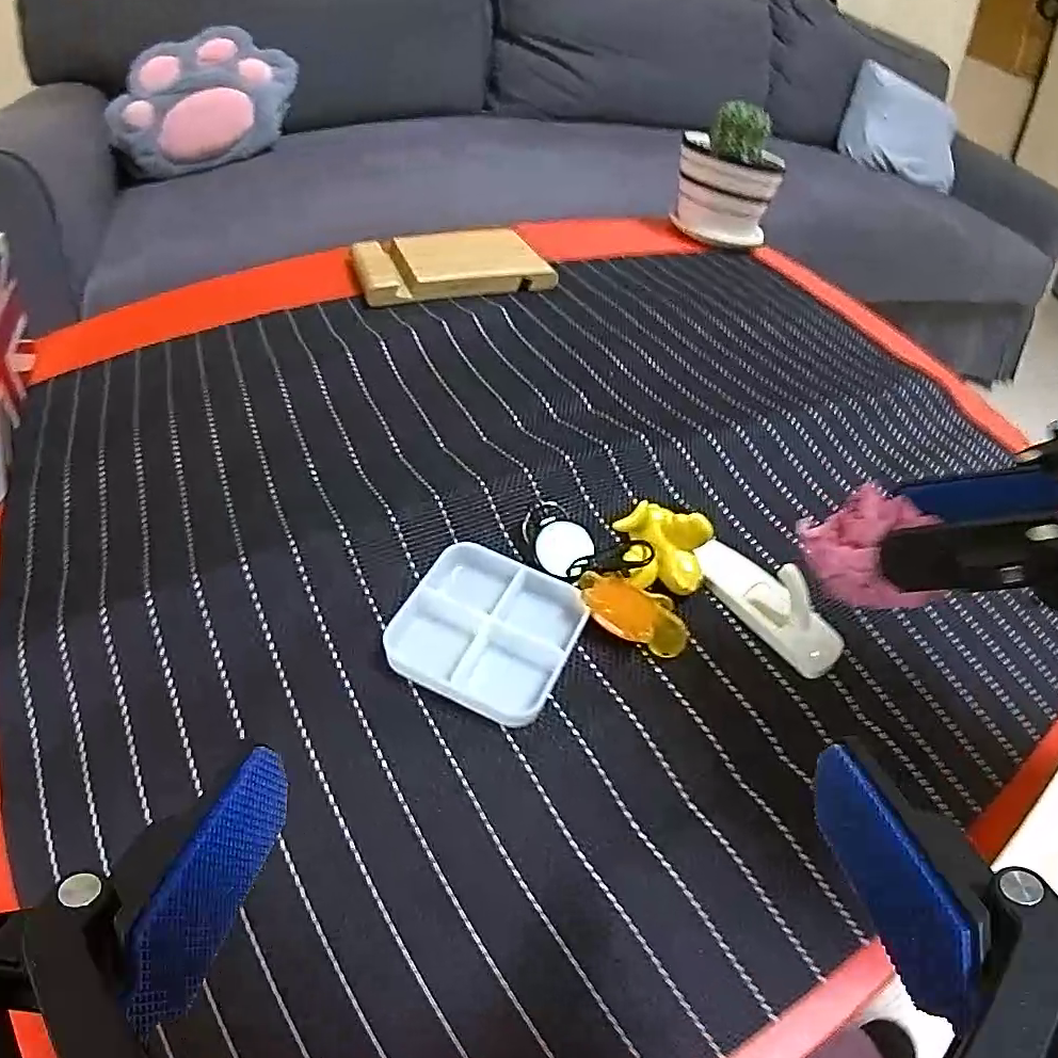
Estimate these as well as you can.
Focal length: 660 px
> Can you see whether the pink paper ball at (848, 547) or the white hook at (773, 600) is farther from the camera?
The white hook
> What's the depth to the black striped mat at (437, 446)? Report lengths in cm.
Roughly 29.4 cm
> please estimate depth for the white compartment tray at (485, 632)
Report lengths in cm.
Roughly 22.1 cm
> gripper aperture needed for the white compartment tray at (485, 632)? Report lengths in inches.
Roughly 2.3 in
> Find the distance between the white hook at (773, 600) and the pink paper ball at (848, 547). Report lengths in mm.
Roughly 69 mm
